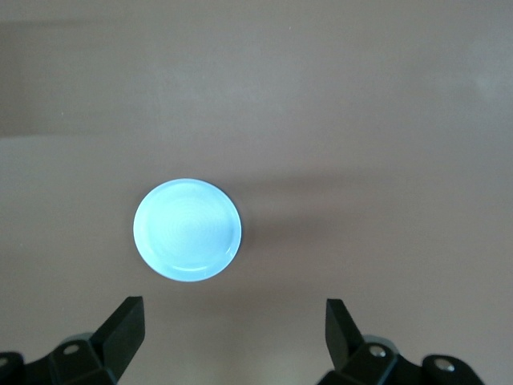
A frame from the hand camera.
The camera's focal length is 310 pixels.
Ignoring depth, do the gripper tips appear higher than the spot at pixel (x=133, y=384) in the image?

Yes.

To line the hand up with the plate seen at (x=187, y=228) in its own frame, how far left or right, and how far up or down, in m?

Left: 0.111 m / down: 0.046 m.

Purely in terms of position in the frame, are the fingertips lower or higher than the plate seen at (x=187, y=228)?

Lower.

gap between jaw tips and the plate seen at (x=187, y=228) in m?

Approximately 0.403 m.

